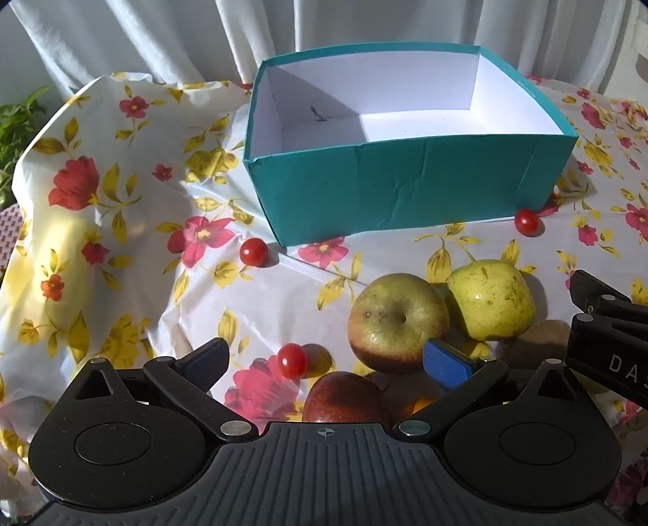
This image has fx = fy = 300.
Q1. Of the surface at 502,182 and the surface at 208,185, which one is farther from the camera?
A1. surface at 208,185

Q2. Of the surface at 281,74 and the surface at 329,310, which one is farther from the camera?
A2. surface at 281,74

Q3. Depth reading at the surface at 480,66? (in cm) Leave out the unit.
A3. 29.7

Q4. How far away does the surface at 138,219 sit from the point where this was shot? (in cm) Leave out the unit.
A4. 32.1

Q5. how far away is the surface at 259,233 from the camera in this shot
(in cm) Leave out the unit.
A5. 29.4

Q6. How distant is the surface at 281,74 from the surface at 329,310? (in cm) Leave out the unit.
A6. 28.6

